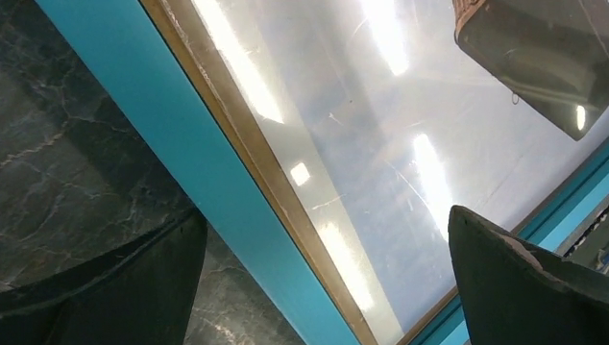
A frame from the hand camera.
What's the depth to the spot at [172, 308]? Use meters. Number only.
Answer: 0.119
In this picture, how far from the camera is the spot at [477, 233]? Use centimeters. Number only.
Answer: 11.5
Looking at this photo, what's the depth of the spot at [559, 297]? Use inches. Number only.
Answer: 2.9
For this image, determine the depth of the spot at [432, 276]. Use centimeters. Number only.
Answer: 24.2
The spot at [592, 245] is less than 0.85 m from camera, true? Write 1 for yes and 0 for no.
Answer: 1
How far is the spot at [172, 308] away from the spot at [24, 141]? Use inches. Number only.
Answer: 2.6
